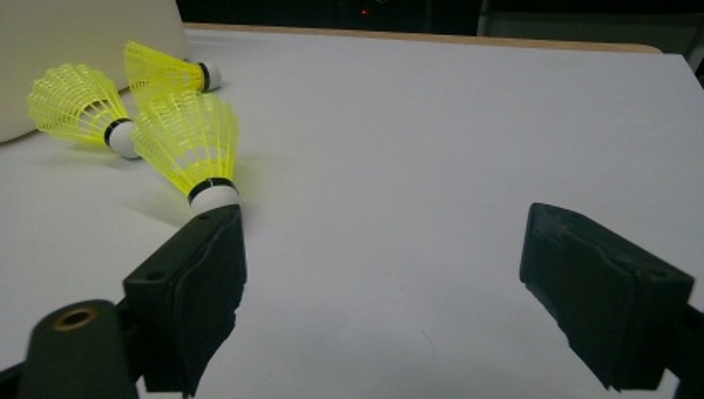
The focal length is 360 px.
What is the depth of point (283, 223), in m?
0.207
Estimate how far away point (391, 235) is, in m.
0.193
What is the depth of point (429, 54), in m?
0.404
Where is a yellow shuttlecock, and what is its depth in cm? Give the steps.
Pixel: (77, 108)
Opposite edges: (78, 142), (98, 71)
Size in the image = √((98 - 78)² + (142 - 71)²) = 74 px
Actual size ≈ 5.8 cm
Depth = focal length · actual size / size in the image = 360 · 5.8 / 74 = 28.2 cm
